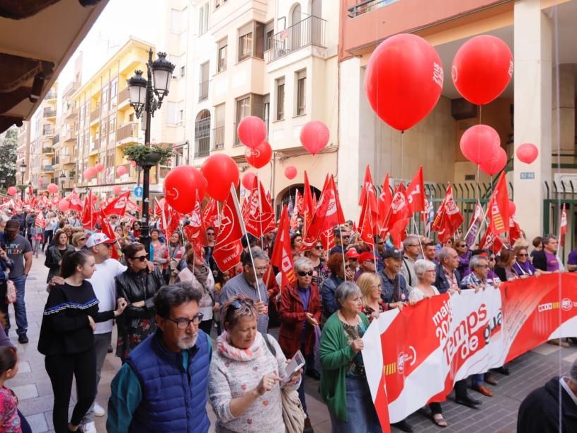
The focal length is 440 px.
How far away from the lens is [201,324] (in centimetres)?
574

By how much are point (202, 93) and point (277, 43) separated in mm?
7906

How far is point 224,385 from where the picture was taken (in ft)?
8.71

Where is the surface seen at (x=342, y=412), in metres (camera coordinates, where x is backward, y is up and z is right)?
(-3.61, -1.62, 0.44)

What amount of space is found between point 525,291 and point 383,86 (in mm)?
3714

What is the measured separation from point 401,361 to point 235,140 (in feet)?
67.1

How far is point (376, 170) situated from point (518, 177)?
617 cm

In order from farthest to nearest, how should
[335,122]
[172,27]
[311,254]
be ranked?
[172,27] > [335,122] > [311,254]

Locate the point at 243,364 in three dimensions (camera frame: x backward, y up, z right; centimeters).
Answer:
(-273, -93, -28)

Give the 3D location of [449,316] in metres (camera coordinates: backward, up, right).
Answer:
(-4.98, -1.13, 1.81)

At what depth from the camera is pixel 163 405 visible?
2.37m

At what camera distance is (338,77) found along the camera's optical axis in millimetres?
18739

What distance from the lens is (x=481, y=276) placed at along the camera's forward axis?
588 centimetres

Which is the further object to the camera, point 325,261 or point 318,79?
point 318,79

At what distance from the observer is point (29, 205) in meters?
22.7

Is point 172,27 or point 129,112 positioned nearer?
point 172,27

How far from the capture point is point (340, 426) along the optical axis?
3.71 m

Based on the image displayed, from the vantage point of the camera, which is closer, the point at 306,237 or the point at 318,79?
the point at 306,237

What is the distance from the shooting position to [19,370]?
5.76m

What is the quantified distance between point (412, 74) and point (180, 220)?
7255 mm

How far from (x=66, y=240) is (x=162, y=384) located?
22.2 feet

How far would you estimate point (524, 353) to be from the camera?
279 inches

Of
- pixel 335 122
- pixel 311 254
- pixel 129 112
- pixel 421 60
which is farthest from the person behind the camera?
pixel 129 112
